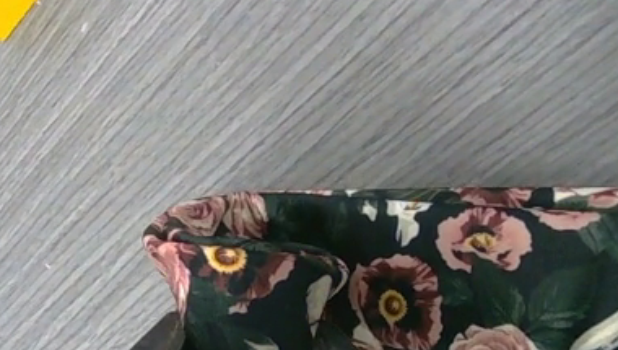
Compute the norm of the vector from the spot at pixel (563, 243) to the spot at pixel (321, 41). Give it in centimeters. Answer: 7.3 centimeters.
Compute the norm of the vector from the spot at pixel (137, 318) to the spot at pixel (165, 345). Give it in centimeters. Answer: 9.1 centimeters.
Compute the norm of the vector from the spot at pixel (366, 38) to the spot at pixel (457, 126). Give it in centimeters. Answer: 3.0 centimeters.
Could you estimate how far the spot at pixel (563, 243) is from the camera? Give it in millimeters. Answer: 133 millimeters.
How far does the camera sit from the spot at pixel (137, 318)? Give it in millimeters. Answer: 206 millimeters.
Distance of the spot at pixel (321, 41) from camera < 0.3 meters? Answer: Yes.
